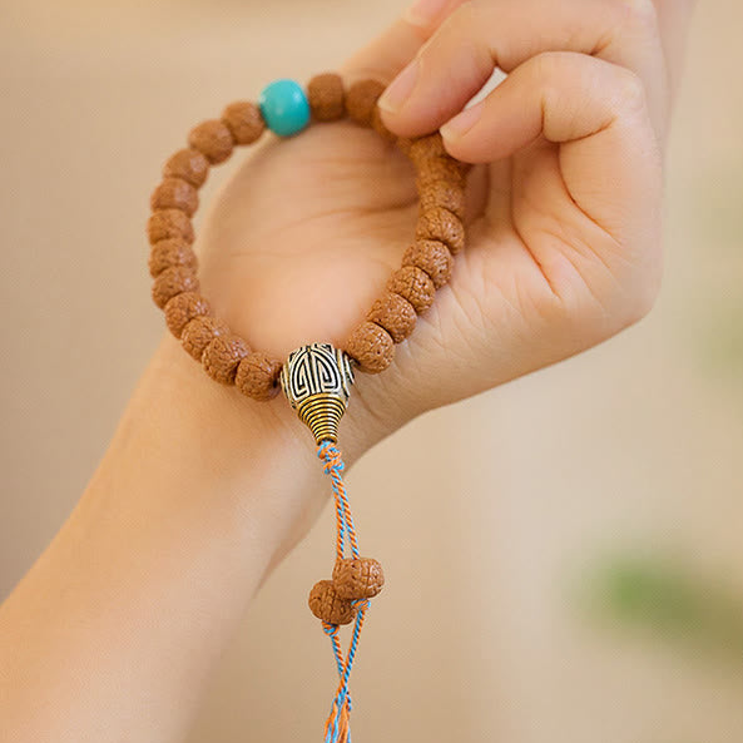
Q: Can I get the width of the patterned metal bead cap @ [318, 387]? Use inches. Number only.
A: 0.5
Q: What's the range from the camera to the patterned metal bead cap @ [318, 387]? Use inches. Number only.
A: 11.0
